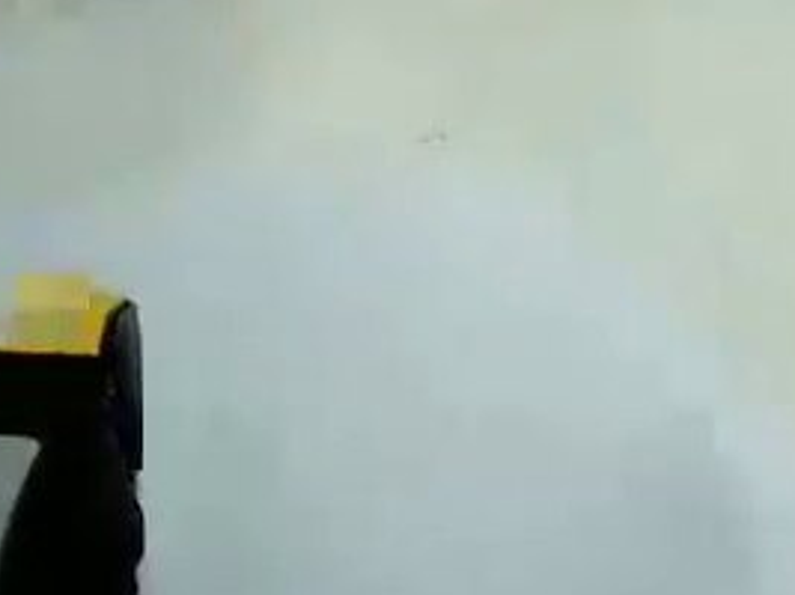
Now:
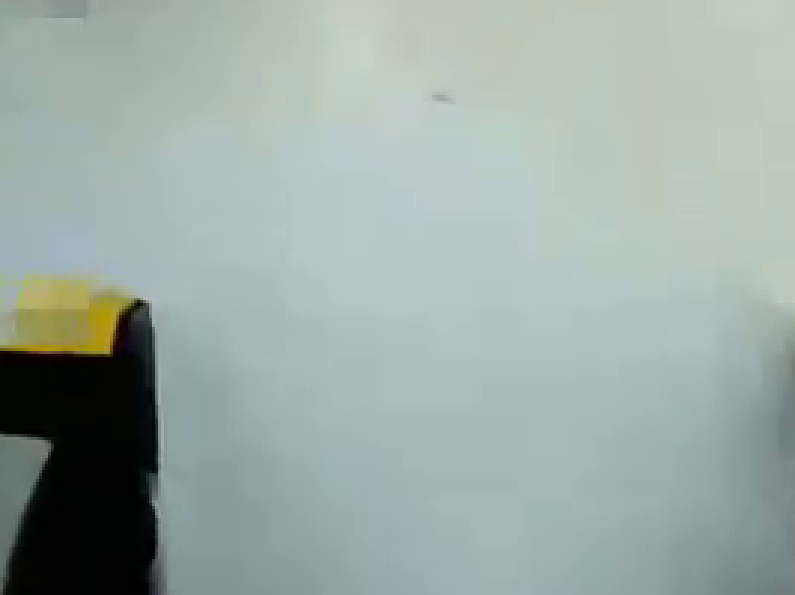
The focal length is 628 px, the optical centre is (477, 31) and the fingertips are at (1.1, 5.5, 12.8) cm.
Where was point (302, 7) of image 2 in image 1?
[303, 29]
